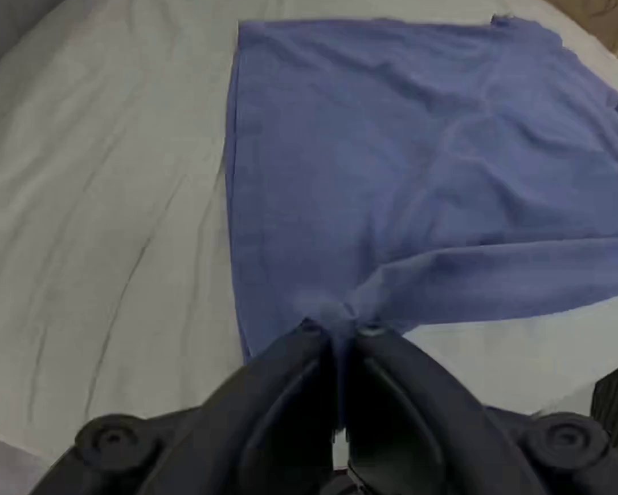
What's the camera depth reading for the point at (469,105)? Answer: ~29.5 centimetres
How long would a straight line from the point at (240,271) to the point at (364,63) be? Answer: ~26.3 centimetres
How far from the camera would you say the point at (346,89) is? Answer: ~30.0 centimetres
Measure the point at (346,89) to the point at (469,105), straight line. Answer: ~13.7 centimetres
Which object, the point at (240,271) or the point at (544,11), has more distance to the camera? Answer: The point at (544,11)
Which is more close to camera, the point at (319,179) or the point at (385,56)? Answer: The point at (319,179)
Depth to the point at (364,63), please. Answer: ~31.3 centimetres
